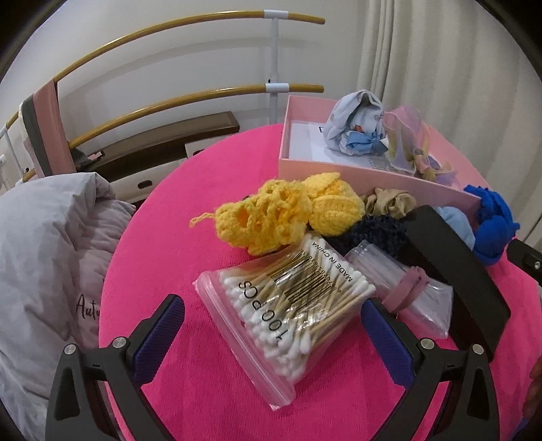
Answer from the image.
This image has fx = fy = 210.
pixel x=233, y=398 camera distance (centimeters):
9.4
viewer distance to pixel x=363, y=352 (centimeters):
11.3
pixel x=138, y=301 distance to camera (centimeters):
14.2
